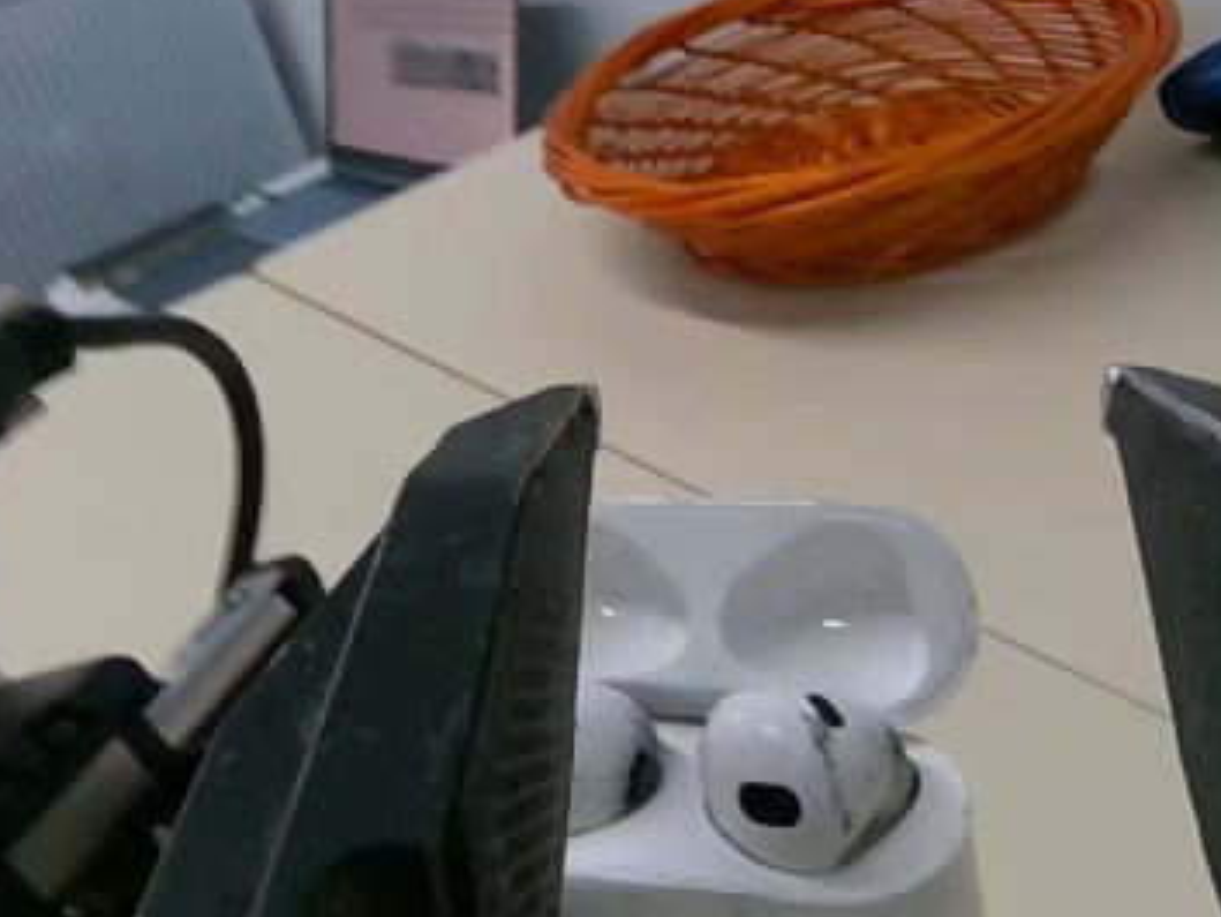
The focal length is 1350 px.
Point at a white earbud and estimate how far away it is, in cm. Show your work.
Position in the image: (613, 735)
Endpoints: (612, 820), (620, 693)
Span in pixels = sqrt((620 - 612)^2 + (820 - 693)^2) = 127 px
Actual span ≈ 1.4 cm
Distance from the camera = focal length * actual span / span in pixels = 1350 * 1.4 / 127 = 14.9 cm
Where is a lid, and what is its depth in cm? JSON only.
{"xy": [714, 596], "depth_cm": 15.8}
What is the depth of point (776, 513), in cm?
15.5
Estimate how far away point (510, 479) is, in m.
0.08
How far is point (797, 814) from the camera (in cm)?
14.1
